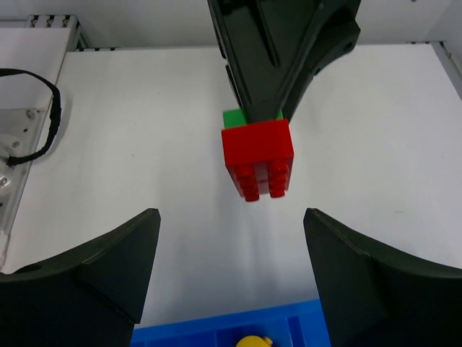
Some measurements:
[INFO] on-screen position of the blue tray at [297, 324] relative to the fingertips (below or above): below
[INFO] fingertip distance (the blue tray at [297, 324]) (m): 0.215
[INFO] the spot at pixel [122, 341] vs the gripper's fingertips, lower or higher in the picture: lower
